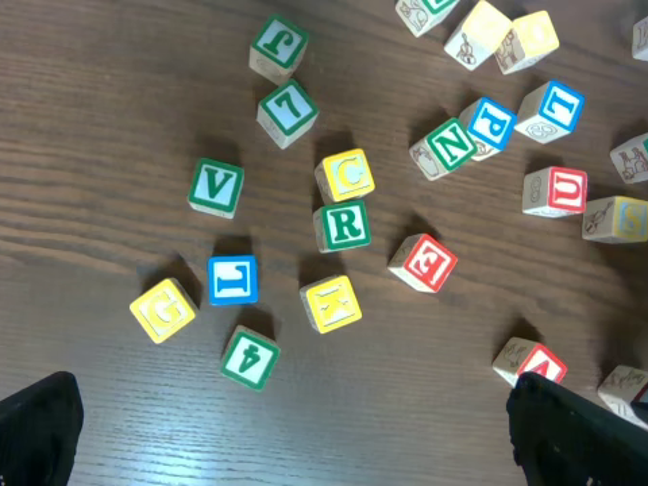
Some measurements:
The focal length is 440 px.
Please compute the straight-line distance between the point at x=554, y=173 and the point at x=297, y=247. I need it in inches. No need to be exact. Answer in JSON.
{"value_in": 8}

Tell me how far into the scene the point at x=261, y=104 sits, measured from the camera. I need it in inches. No need to be exact. Answer in JSON.
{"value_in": 11}

depth of the point at x=639, y=269
I need it in inches. No need to be exact. Answer in JSON.
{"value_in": 15}

How much distance separates the camera from the point at x=421, y=436? I need it in inches. No need to be exact. Answer in JSON.
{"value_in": 13}

Of the point at x=39, y=181 and the point at x=645, y=311, which has the smaller depth? Answer in JSON.
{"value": "point at x=39, y=181"}

